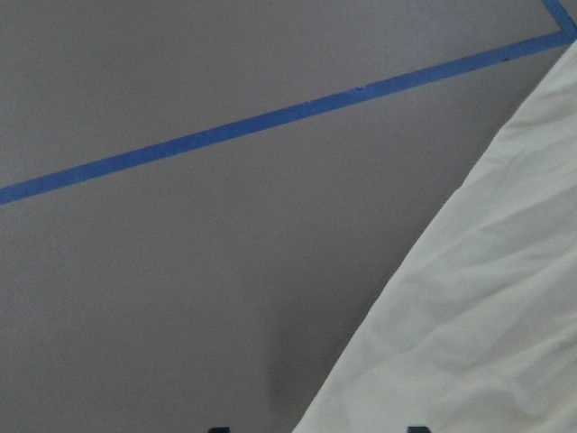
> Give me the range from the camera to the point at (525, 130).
About 0.221 meters.
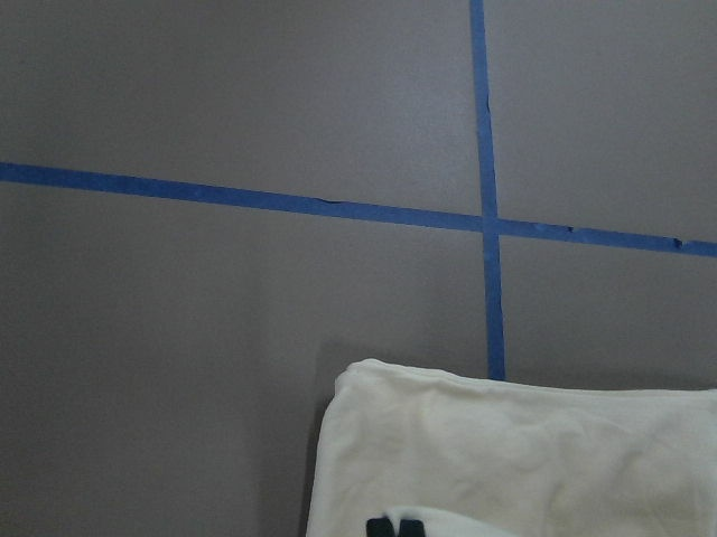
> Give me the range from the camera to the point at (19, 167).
About 0.263 meters.
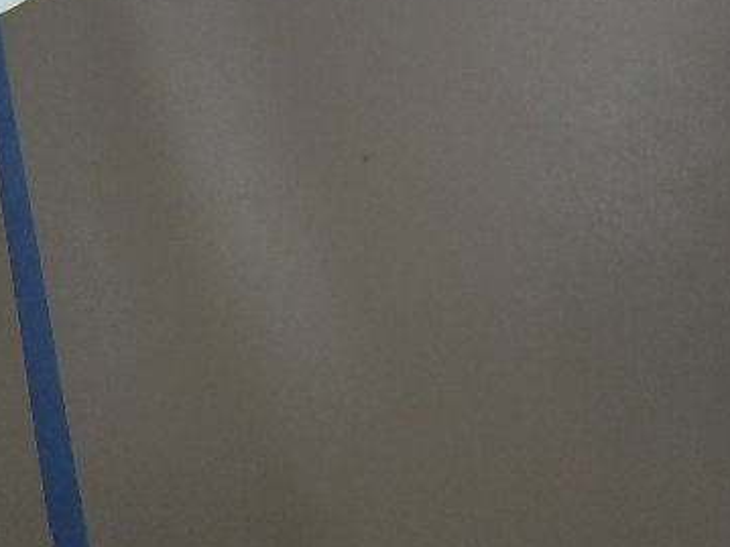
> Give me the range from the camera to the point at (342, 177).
About 0.333 meters.
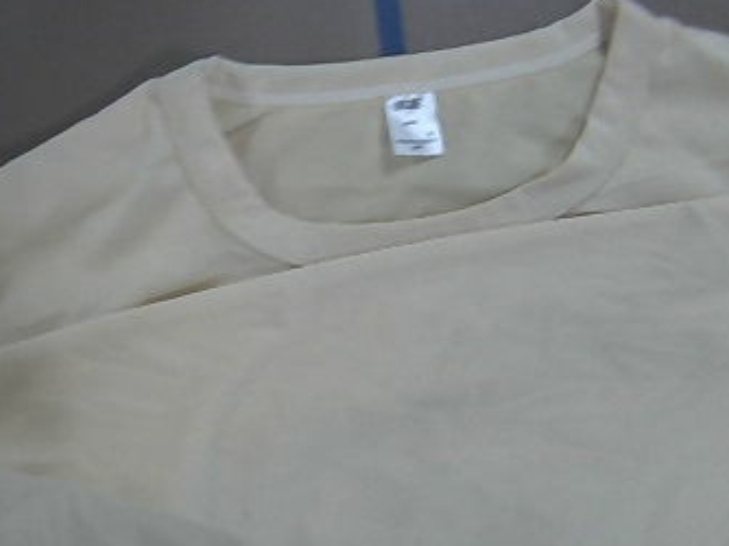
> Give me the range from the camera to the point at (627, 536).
About 0.393 meters.
